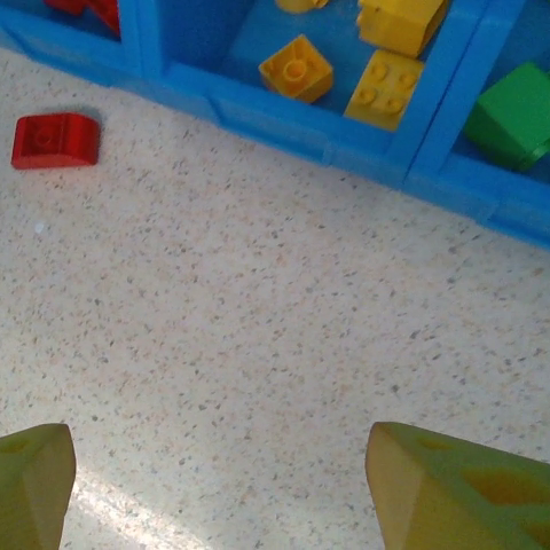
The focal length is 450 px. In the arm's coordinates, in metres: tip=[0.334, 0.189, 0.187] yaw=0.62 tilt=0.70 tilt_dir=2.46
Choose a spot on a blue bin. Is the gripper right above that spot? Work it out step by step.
Blue bin: pixel (529, 205)
Where the gripper would land: (283, 402)
Error right in the image ≈ 0.114 m
Error up in the image ≈ 0.086 m
Image right, in the arm's axes = (cos(yaw), sin(yaw)) = (cos(0.62), sin(0.62)) = (0.814, 0.581)
Image up, in the arm's axes = (-sin(yaw), cos(yaw)) = (-0.581, 0.814)
Move = error right × image right + error up × image up = 0.114 × (0.814, 0.581) + 0.086 × (-0.581, 0.814) = (0.043, 0.136) m
Target = tip + move = (0.334, 0.189) + (0.043, 0.136) = (0.377, 0.325) m
Length of the move = √(0.043² + 0.136²) = 0.143 m
Lined up (within 0.02 m)? 0.143 ≥ 0.02, so no
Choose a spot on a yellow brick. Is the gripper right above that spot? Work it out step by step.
Yellow brick: pixel (298, 73)
Where the gripper would land: (283, 402)
Error right in the image ≈ 0.018 m
Error up in the image ≈ 0.192 m
Image right, in the arm's axes = (cos(yaw), sin(yaw)) = (cos(0.62), sin(0.62)) = (0.814, 0.581)
Image up, in the arm's axes = (-sin(yaw), cos(yaw)) = (-0.581, 0.814)
Move = error right × image right + error up × image up = 0.018 × (0.814, 0.581) + 0.192 × (-0.581, 0.814) = (-0.097, 0.167) m
Target = tip + move = (0.334, 0.189) + (-0.097, 0.167) = (0.237, 0.356) m
Length of the move = √((-0.097)² + 0.167²) = 0.193 m
Lined up (within 0.02 m)? 0.193 ≥ 0.02, so no
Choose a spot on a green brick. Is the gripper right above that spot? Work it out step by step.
Green brick: pixel (523, 117)
Where the gripper would land: (283, 402)
Error right in the image ≈ 0.126 m
Error up in the image ≈ 0.139 m
Image right, in the arm's axes = (cos(yaw), sin(yaw)) = (cos(0.62), sin(0.62)) = (0.814, 0.581)
Image up, in the arm's axes = (-sin(yaw), cos(yaw)) = (-0.581, 0.814)
Move = error right × image right + error up × image up = 0.126 × (0.814, 0.581) + 0.139 × (-0.581, 0.814) = (0.022, 0.186) m
Target = tip + move = (0.334, 0.189) + (0.022, 0.186) = (0.356, 0.375) m
Length of the move = √(0.022² + 0.186²) = 0.187 m
Lined up (within 0.02 m)? 0.187 ≥ 0.02, so no
